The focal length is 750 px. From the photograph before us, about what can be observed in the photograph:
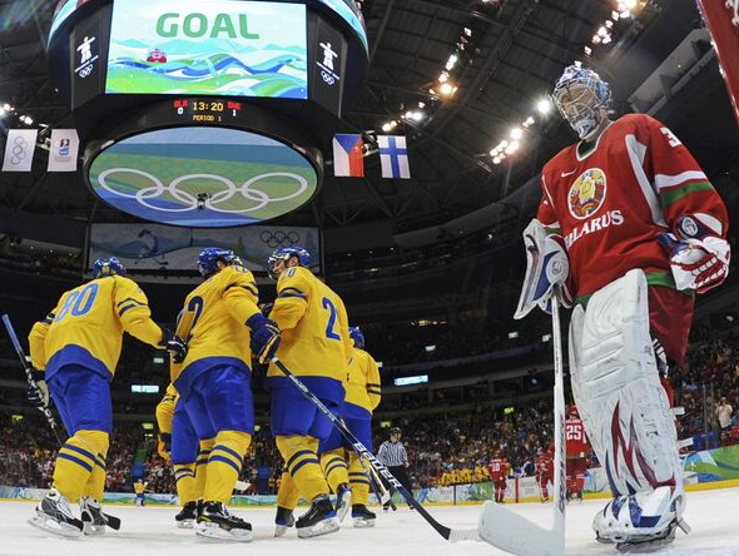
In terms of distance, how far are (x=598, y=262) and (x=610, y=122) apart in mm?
608

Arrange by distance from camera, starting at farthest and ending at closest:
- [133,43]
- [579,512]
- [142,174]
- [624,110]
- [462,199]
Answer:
[462,199] → [624,110] → [142,174] → [133,43] → [579,512]

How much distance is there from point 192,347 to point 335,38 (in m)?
8.70

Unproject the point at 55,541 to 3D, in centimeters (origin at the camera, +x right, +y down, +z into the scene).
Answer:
(-141, 118, 335)

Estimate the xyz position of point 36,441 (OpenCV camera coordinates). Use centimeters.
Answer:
(-1172, 576, 2631)

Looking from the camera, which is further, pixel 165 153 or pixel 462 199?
pixel 462 199

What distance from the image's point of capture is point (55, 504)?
3.66m

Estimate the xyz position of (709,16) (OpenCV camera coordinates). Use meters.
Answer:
(0.53, -0.40, 1.18)

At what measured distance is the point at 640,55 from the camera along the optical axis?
17.4m

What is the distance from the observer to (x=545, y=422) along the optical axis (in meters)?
22.5

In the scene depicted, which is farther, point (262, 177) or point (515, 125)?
point (515, 125)

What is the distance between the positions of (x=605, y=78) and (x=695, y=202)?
683 inches

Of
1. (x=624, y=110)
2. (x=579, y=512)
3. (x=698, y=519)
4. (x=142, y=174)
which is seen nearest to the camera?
(x=698, y=519)

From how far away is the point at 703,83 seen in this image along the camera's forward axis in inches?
684

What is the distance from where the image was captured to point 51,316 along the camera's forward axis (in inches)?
186

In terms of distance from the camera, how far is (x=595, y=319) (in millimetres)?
2575

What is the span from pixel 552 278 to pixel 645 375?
615 millimetres

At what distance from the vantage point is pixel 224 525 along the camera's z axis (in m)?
3.58

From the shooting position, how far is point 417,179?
2729 centimetres

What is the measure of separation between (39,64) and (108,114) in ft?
34.9

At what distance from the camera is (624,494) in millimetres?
2404

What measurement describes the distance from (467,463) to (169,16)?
11.2 metres

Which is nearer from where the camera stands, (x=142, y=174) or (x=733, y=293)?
(x=142, y=174)
